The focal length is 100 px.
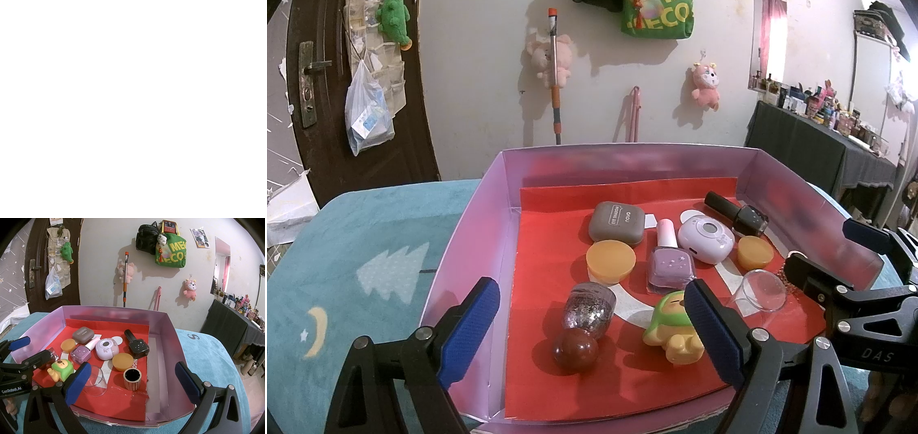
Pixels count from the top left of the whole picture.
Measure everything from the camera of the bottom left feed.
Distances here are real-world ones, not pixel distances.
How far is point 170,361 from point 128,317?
0.481 ft

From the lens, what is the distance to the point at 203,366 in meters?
0.181

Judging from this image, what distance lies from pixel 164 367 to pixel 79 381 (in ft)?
0.513

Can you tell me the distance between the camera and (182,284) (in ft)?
3.222

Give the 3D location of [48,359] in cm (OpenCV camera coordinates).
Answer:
(-12.6, 4.0, 10.9)

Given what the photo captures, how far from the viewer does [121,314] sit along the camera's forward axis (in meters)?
0.251

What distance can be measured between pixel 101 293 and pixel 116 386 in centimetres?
125.7

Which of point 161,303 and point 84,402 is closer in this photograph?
point 84,402

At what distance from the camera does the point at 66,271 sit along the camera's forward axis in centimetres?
77.8

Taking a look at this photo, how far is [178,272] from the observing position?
0.915 m

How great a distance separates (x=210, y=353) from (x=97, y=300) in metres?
1.330

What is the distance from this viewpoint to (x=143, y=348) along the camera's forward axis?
194 millimetres

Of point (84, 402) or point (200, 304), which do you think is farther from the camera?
point (200, 304)

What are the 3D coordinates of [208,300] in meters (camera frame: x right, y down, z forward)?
(0.991, -0.424, 1.009)

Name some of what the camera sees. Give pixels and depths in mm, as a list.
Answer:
- box [172,328]: 181 mm

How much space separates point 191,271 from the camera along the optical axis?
86.6 cm

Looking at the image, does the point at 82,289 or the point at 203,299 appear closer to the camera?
the point at 203,299

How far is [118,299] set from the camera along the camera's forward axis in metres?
1.212
